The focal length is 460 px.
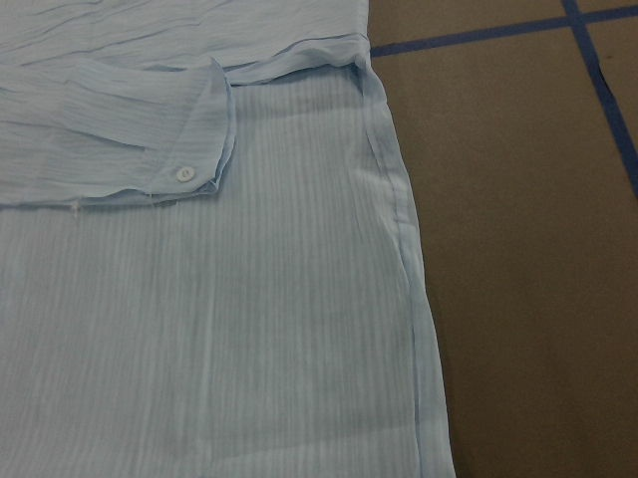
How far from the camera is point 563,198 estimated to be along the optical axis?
27.7 centimetres

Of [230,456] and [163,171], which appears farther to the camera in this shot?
[163,171]

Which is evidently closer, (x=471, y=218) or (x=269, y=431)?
(x=269, y=431)

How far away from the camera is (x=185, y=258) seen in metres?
0.296

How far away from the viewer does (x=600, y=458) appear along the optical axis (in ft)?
0.729

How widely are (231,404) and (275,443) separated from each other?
32mm

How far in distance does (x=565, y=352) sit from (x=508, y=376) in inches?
1.30

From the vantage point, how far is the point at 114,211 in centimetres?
31.8

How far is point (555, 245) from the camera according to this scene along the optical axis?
26.7 centimetres

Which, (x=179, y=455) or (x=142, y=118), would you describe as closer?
(x=179, y=455)

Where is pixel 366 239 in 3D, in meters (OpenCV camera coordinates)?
(0.028, 0.001, 0.283)

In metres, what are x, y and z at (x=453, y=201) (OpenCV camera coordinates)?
(0.083, -0.022, 0.287)

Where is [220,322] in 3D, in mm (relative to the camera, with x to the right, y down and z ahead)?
(-60, 51, 277)

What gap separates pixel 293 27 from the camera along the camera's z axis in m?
0.359

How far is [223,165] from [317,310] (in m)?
0.121

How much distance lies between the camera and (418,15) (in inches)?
13.88

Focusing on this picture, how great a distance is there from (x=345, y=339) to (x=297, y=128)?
0.150 meters

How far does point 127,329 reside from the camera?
0.928 feet

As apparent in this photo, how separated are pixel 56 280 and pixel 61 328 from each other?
0.111 feet

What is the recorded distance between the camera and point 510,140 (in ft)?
0.976

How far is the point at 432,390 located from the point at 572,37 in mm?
264

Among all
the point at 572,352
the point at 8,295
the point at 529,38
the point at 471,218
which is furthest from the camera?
the point at 529,38

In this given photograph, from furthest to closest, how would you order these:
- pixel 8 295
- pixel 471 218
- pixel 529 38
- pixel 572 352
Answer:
pixel 529 38 → pixel 8 295 → pixel 471 218 → pixel 572 352
